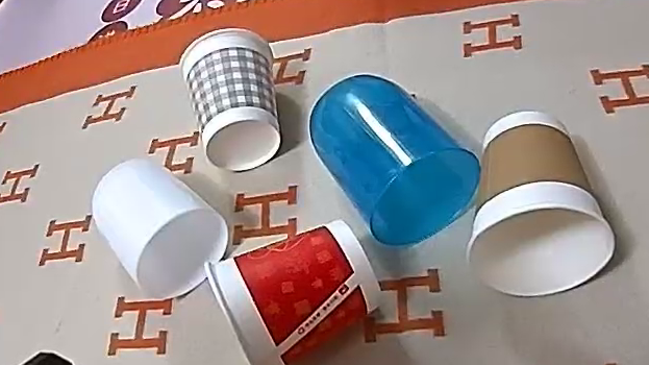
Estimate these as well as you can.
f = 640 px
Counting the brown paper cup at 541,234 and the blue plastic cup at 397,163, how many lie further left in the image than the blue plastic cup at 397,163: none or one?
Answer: none
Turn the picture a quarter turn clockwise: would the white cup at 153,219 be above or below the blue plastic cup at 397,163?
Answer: above
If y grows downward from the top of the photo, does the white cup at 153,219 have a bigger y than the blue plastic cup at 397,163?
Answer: yes
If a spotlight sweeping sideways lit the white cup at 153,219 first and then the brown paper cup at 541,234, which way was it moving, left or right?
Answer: right
